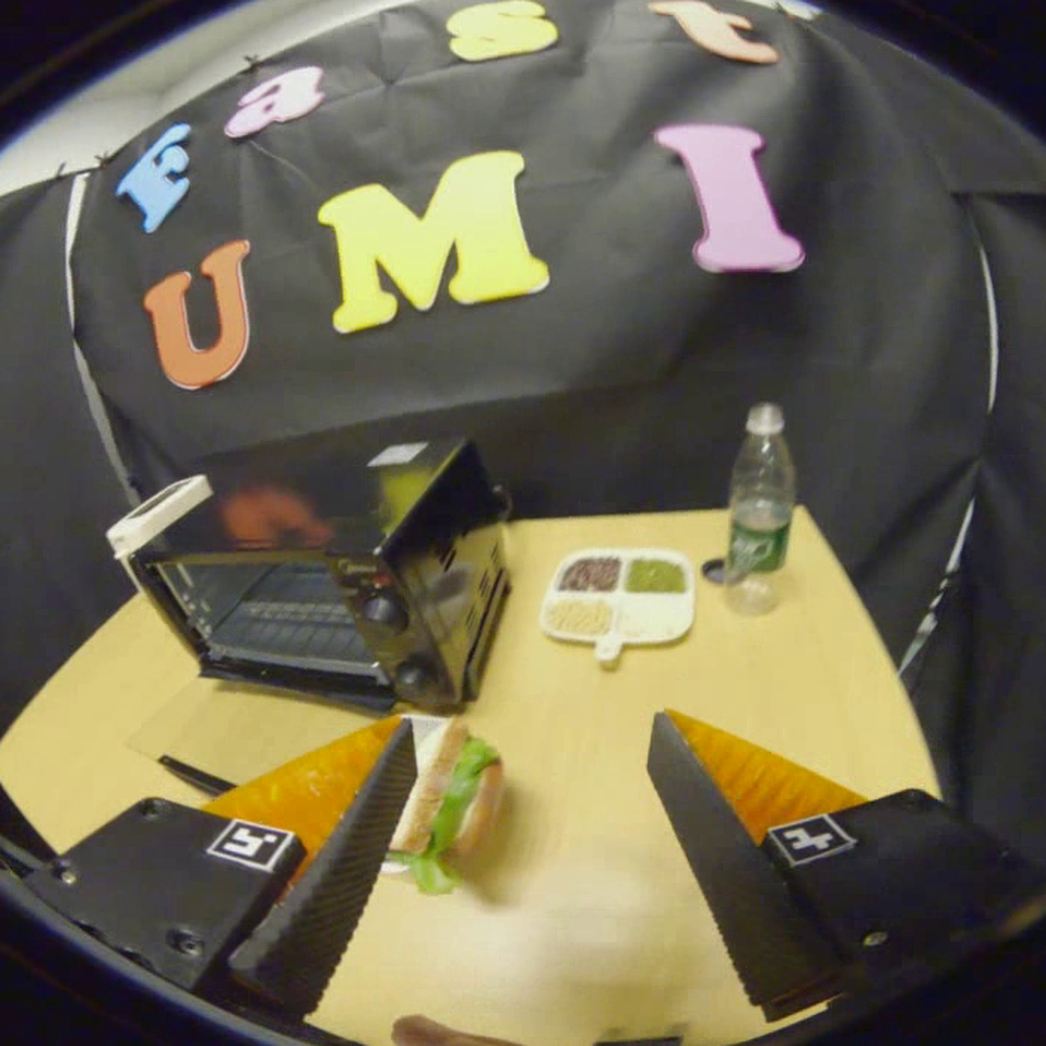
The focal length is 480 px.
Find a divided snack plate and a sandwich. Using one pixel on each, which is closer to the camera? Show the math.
Divided snack plate: pixel (618, 599), depth ≈ 49.2 cm
Sandwich: pixel (450, 801), depth ≈ 21.8 cm
Comparison: 21.8 < 49.2
Closer to the camera: sandwich
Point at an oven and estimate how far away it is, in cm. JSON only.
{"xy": [343, 586], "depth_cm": 32.4}
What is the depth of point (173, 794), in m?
0.31
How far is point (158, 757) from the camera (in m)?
0.36
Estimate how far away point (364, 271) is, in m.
0.62
